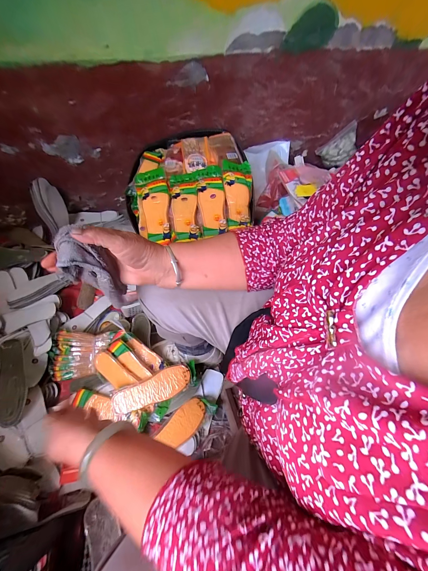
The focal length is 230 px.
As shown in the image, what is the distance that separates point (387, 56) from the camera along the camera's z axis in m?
0.941

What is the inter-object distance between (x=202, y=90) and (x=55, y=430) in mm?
1004

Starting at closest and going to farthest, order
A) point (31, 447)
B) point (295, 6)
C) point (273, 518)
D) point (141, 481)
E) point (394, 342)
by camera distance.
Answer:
point (394, 342) → point (273, 518) → point (141, 481) → point (31, 447) → point (295, 6)

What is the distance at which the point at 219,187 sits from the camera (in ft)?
2.106

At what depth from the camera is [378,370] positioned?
0.472 ft

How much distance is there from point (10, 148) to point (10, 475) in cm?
93.5

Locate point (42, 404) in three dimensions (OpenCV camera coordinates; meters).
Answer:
(-0.468, 0.323, 0.625)

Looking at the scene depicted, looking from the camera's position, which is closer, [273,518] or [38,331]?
[273,518]

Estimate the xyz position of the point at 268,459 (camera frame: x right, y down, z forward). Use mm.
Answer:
(59, 190, 250)

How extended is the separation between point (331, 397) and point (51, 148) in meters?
1.071

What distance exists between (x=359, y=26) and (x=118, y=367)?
1382mm

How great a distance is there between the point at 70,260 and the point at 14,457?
60.7 cm

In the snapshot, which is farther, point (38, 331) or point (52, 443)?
point (38, 331)

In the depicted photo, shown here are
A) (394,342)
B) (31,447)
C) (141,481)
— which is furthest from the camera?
(31,447)

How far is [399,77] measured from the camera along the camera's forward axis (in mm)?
1045

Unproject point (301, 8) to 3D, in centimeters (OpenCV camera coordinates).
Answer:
(26.1, -82.7, 68.4)

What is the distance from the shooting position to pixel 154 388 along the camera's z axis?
612 millimetres

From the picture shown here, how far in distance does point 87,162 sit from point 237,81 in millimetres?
618

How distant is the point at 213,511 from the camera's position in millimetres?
194

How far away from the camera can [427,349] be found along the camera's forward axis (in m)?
0.136

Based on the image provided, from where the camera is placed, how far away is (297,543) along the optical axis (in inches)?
5.95

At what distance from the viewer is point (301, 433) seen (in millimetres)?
180
